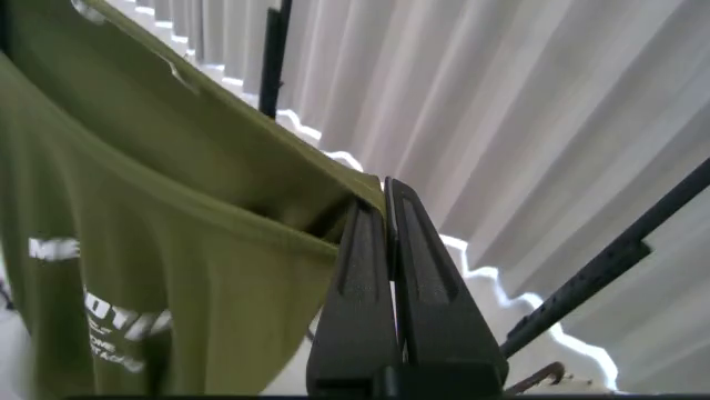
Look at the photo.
distance the surface at (320, 65) to the surface at (517, 240): 1.06m.
the surface at (345, 73) depth from viewpoint: 1.43m.
the surface at (559, 118) observed depth: 1.02m.
far object the surface at (531, 259) vs the surface at (320, 65): The surface at (320, 65).
the surface at (517, 240) camera range: 1.23m.
nearer of the surface at (537, 21) and the surface at (401, 69): The surface at (537, 21).
spatial distance the surface at (345, 73) to the surface at (401, 69): 0.25m.
